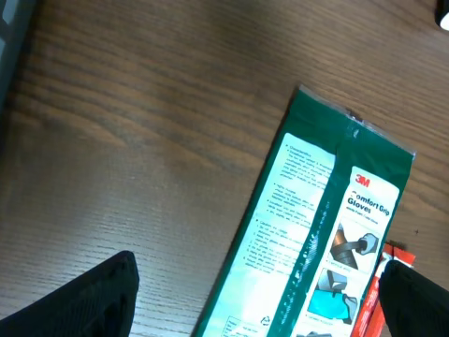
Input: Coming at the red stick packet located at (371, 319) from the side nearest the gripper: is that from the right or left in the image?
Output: Left.
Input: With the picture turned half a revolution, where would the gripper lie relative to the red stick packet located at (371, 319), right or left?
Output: Right.
